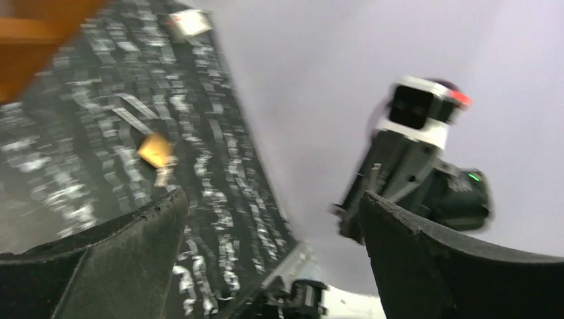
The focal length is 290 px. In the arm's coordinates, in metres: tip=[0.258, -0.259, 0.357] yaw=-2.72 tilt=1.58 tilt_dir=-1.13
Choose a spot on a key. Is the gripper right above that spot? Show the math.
Key: at (155, 149)
Going straight down, the gripper lands at: (0, 300)
Gap right in the picture ~ 0.080 m
Gap up in the picture ~ 0.262 m
Picture right, in the arm's axes = (cos(yaw), sin(yaw)) = (cos(-2.72), sin(-2.72)) = (-0.912, -0.409)
Picture up, in the arm's axes = (-sin(yaw), cos(yaw)) = (0.409, -0.912)
Move = gap right * picture right + gap up * picture up = 0.080 * (-0.912, -0.409) + 0.262 * (0.409, -0.912) = (0.034, -0.272) m
Target = tip + move = (0.258, -0.259) + (0.034, -0.272) = (0.292, -0.531) m
Length of the move = sqrt(0.034**2 + (-0.272)**2) = 0.274 m
Lined up (within 0.02 m)? 0.274 >= 0.02, so no
